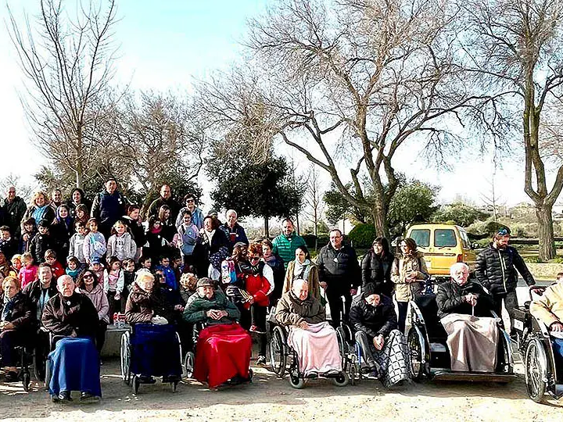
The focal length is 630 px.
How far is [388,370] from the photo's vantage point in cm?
603

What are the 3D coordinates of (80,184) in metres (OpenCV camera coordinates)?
(-3.97, -0.52, 12.33)

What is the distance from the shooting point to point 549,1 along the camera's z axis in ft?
62.1

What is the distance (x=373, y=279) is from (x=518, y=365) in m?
1.83

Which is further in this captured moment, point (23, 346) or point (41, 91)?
point (41, 91)

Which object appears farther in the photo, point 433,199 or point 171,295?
point 433,199

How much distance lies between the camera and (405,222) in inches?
1117

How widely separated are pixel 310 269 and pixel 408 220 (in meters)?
22.1

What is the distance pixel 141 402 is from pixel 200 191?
72.1ft

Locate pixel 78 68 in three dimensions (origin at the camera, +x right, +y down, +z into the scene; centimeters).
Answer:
(-409, -287, 1259)

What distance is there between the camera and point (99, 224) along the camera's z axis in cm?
863

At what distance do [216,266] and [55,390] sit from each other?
2.87 meters

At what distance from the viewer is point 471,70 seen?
2024cm

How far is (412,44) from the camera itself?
61.6 feet

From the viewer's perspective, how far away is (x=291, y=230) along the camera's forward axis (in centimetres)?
860

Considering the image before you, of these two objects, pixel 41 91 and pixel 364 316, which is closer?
pixel 364 316

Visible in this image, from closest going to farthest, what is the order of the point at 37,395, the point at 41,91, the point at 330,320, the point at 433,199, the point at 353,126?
the point at 37,395
the point at 330,320
the point at 41,91
the point at 353,126
the point at 433,199

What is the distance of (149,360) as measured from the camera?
19.4ft

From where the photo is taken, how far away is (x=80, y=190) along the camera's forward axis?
9.06 metres

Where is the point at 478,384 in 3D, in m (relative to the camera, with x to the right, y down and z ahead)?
(1.92, 1.70, 6.20)

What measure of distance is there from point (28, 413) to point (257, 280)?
3034 millimetres

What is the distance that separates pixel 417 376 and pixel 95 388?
3.01m

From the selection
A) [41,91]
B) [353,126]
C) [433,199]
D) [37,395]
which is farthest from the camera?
[433,199]
